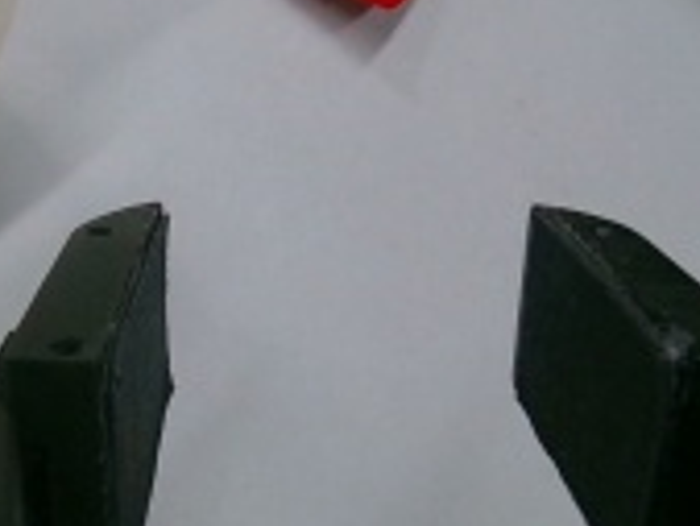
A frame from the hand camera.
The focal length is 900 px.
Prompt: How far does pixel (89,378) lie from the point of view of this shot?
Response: 7.4cm

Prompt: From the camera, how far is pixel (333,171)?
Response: 21.7cm

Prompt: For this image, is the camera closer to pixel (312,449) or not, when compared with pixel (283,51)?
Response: Yes

